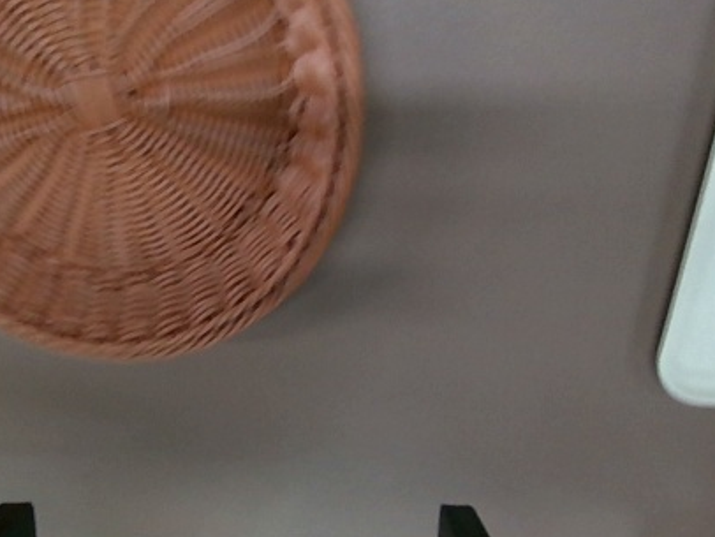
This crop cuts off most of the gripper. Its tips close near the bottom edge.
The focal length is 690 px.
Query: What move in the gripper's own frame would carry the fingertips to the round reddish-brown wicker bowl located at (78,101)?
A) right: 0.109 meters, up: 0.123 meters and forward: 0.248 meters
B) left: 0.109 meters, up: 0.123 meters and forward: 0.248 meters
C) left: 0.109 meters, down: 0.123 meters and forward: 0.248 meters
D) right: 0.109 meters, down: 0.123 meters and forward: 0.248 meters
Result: B)
